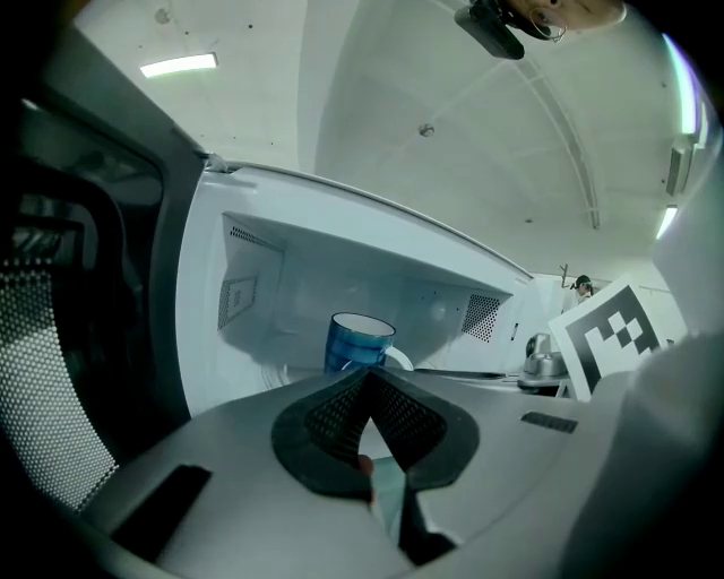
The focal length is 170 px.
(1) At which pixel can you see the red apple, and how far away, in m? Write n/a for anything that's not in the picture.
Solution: n/a
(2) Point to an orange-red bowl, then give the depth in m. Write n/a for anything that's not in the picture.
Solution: n/a
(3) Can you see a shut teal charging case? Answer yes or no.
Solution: No
